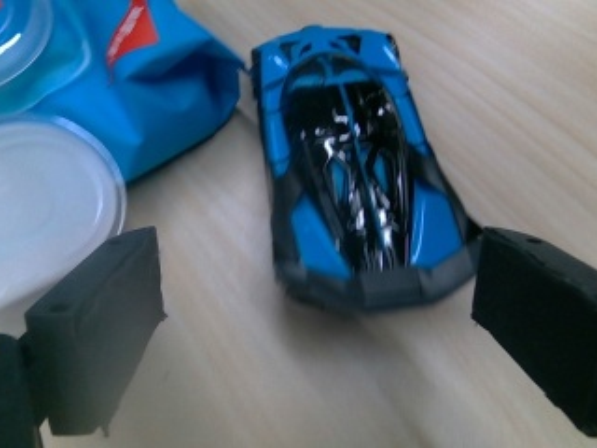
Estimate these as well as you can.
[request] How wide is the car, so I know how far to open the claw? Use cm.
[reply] 6 cm
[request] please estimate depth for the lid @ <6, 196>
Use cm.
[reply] 14 cm
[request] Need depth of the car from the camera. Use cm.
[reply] 14 cm
